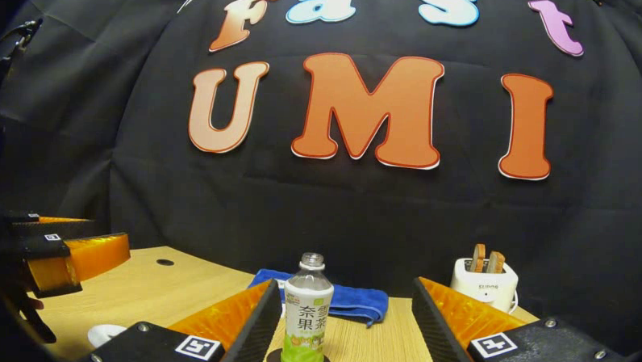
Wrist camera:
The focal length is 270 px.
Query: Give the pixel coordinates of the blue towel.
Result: 349,300
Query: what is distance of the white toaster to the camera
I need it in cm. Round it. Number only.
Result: 31
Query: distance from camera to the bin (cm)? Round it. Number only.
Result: No bin in this image.
